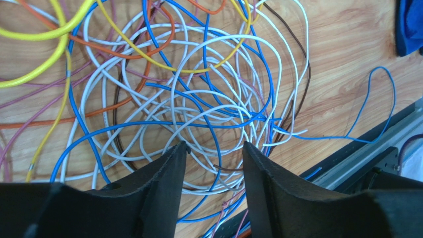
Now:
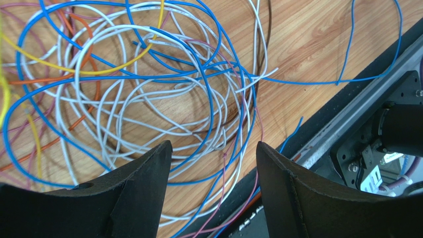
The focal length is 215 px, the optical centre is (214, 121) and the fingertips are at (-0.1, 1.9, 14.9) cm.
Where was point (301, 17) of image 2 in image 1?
[336, 73]
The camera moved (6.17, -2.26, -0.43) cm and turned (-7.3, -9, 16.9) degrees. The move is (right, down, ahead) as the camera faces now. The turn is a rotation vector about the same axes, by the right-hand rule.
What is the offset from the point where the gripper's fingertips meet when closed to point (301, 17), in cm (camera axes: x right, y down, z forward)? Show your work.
Same point in image 1: (336, 73)
Lens distortion: small
Corrected for the turn = (336, 73) rotated by (7.3, 9, -16.9) degrees = (365, -9)
Parallax in x = 365 - 301 = 64 px
Pixels from centre = 365 - 214 = 151 px
Depth = (focal length × move right - pixels from centre × move ahead) / parallax = (215 × 6.17 - 151 × (-0.43)) / 64 = (1326.55 - (-64.93)) / 64 = 1391.48 / 64 = 21.7 cm
Right of the camera = (x - centre x) × depth / focal length = (301 - 214) × 21.7 / 215 = 8.8 cm
Down from the camera = (y - centre y) × depth / focal length = (17 - 121) × 21.7 / 215 = -10.5 cm
Offset = (right, down, depth) - fingertips = (8.8, -10.5, 21.7) - (-0.1, 1.9, 14.9) = (8.9, -12.4, 6.8) cm
If I closed now, would that point be between the fingertips? no
